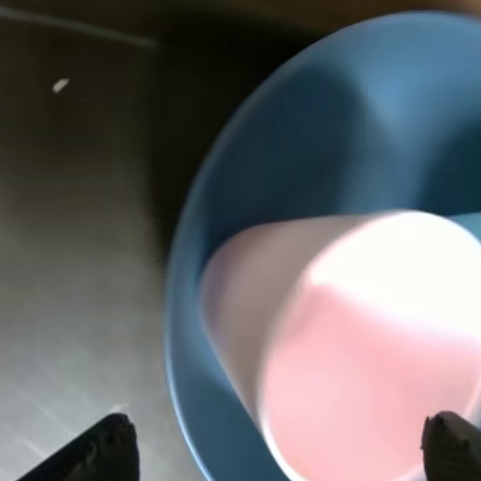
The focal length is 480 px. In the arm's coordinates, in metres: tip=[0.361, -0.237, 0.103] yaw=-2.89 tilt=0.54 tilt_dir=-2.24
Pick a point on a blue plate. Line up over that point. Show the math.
Blue plate: at (419, 118)
Going straight down, the gripper lands at: (181, 341)
Offset right in the picture ≈ 0.106 m
Offset up in the picture ≈ 0.082 m
Picture right, in the arm's axes = (cos(yaw), sin(yaw)) = (cos(-2.89), sin(-2.89)) = (-0.969, -0.249)
Picture up, in the arm's axes = (-sin(yaw), cos(yaw)) = (0.249, -0.969)
Move = offset right · picture right + offset up · picture up = 0.106 · (-0.969, -0.249) + 0.082 · (0.249, -0.969) = (-0.082, -0.106) m
Goal = tip + move = (0.361, -0.237) + (-0.082, -0.106) = (0.279, -0.343) m
Length of the move = √((-0.082)² + (-0.106)²) = 0.134 m
Lined up before the move (within 0.02 m)? 0.134 ≥ 0.02, so no
